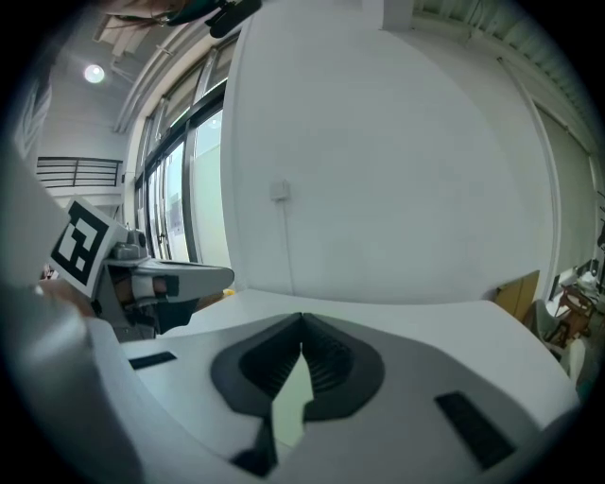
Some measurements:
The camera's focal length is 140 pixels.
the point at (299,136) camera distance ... 0.582 meters.
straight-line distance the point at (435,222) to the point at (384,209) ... 0.226 meters.
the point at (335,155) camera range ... 0.548 meters.
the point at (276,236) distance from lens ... 0.684 meters.
